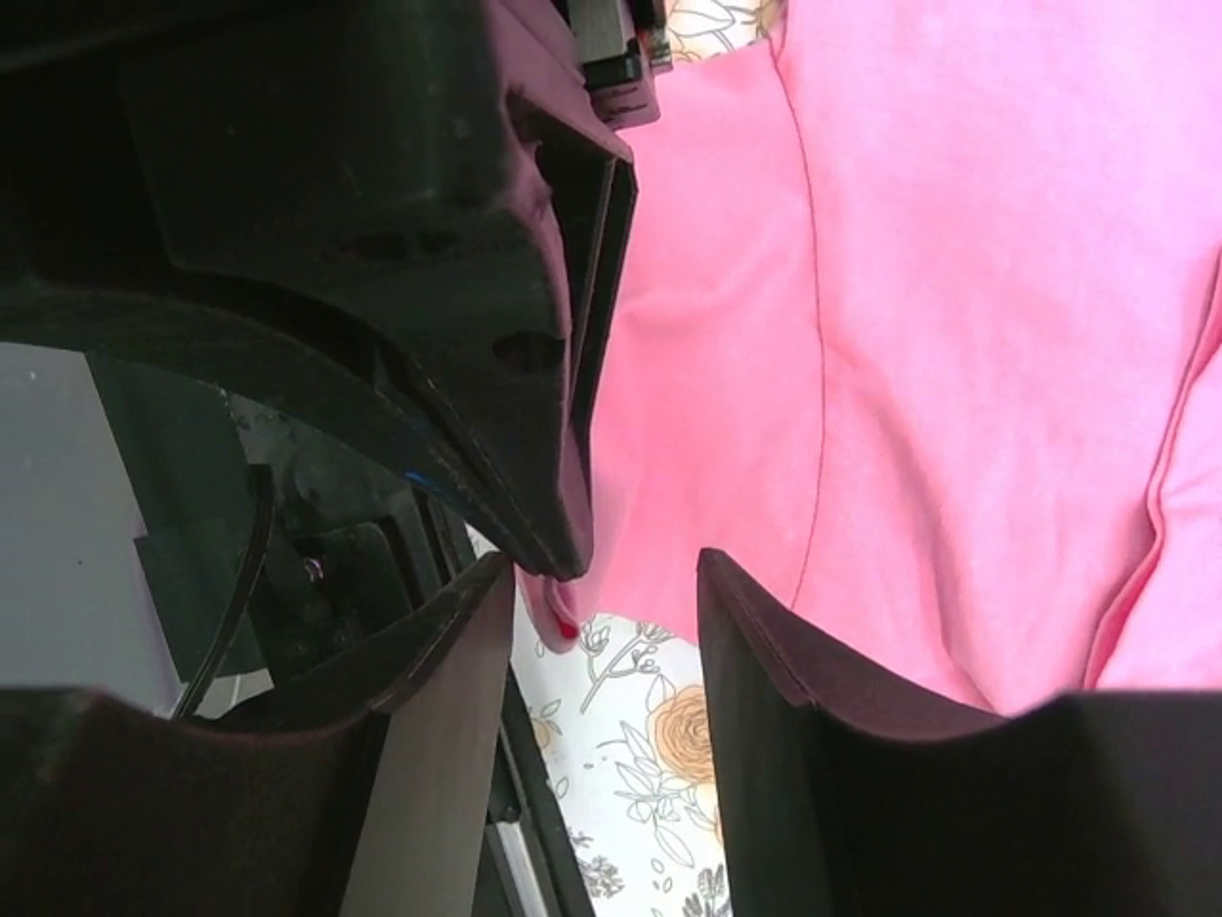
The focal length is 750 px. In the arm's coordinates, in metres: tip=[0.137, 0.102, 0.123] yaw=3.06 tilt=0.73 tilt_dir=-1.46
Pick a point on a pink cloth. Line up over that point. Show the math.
Pink cloth: pixel (913, 373)
Spot straight below the gripper: (664, 471)
Offset right in the image ≈ 0.079 m
Offset up in the image ≈ 0.035 m
Image right, in the arm's axes = (cos(yaw), sin(yaw)) = (cos(3.06), sin(3.06)) = (-0.997, 0.082)
Image up, in the arm's axes = (-sin(yaw), cos(yaw)) = (-0.082, -0.997)
Move = offset right · image right + offset up · image up = 0.079 · (-0.997, 0.082) + 0.035 · (-0.082, -0.997) = (-0.082, -0.028) m
New position = tip + move = (0.137, 0.102) + (-0.082, -0.028) = (0.055, 0.074) m
Distance to move = √((-0.082)² + (-0.028)²) = 0.087 m
Already lined up (within 0.02 m)? 0.087 ≥ 0.02, so no
